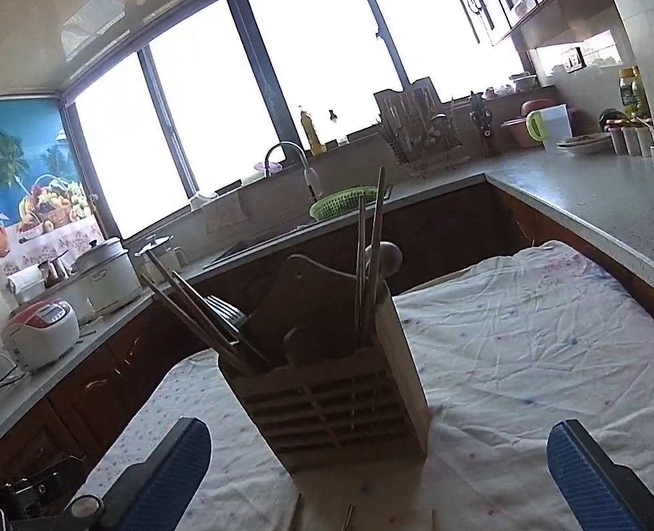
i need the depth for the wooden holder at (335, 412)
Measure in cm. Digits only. 31.8
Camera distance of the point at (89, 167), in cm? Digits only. 232.4
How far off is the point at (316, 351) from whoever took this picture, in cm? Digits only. 33.1
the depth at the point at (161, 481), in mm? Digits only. 78
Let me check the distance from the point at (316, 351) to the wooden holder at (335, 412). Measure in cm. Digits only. 5.3
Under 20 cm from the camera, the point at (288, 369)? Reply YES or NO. NO
